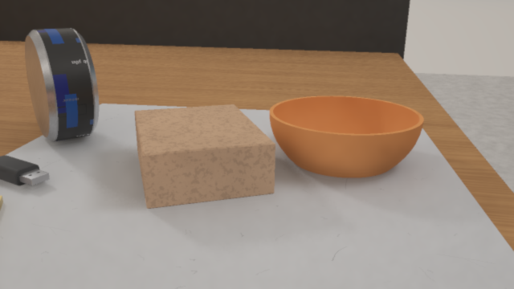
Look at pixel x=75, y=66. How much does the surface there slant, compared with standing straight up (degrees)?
about 28 degrees
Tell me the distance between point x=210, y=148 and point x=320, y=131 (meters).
about 0.07 metres
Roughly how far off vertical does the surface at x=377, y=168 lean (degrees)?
about 38 degrees
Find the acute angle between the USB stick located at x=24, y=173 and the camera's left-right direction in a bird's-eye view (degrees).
about 31 degrees
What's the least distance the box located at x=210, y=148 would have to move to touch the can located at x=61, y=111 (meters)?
about 0.03 metres
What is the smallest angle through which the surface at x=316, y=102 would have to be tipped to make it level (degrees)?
about 85 degrees
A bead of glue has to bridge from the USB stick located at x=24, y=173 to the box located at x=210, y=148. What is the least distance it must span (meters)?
about 0.05 metres
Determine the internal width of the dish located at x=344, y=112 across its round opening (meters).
about 0.10 metres
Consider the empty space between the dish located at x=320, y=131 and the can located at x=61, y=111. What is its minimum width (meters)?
about 0.13 metres
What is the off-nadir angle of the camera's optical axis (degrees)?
about 71 degrees
